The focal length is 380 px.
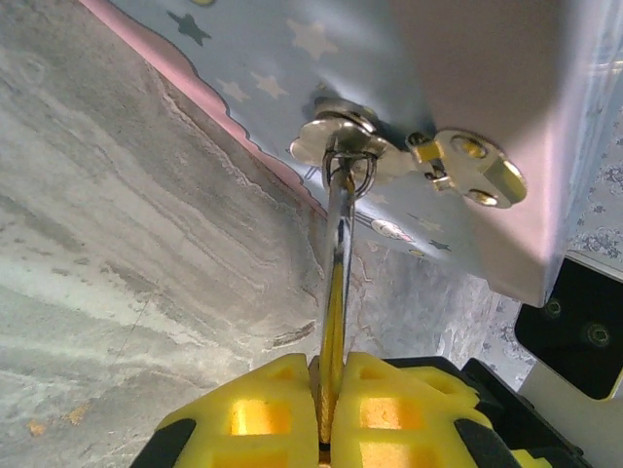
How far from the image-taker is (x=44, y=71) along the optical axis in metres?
0.064

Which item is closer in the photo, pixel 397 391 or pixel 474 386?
pixel 397 391

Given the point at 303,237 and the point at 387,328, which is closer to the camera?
the point at 303,237

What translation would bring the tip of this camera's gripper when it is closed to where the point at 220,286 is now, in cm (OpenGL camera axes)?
(-2.9, 2.0, -1.7)

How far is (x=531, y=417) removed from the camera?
0.461 feet

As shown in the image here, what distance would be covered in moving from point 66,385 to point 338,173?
0.074 metres

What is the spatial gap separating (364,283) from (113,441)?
0.389ft

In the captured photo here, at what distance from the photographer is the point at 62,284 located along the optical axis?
0.248 feet

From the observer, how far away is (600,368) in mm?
133

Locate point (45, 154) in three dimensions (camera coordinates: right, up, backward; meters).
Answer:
(-0.048, 0.014, -0.067)

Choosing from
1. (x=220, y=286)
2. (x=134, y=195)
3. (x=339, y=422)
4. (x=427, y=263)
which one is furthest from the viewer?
(x=427, y=263)

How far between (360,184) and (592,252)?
65.7 cm

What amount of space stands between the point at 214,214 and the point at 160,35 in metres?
0.047

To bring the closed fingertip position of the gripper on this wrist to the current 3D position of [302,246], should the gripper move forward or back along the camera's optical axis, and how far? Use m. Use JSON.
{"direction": "forward", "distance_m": 0.042}

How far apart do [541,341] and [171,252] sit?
14.4 cm

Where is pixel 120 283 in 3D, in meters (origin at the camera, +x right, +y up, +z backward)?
(-0.044, -0.011, -0.085)

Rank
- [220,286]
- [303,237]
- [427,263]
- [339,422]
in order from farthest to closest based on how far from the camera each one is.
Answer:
[427,263]
[303,237]
[220,286]
[339,422]

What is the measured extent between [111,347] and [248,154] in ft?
0.192

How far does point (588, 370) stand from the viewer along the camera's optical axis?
0.137 metres

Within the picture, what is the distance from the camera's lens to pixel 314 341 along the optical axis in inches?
6.34

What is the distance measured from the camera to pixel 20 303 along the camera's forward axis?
7.1 cm

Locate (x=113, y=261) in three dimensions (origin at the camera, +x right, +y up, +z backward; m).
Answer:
(-0.044, -0.006, -0.083)

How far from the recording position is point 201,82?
74mm

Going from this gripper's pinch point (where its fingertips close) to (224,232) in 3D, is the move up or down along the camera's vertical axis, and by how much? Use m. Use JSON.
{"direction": "up", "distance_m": 0.036}

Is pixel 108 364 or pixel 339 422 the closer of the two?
pixel 339 422

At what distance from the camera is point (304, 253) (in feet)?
0.451

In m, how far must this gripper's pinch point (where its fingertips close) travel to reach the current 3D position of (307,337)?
0.063
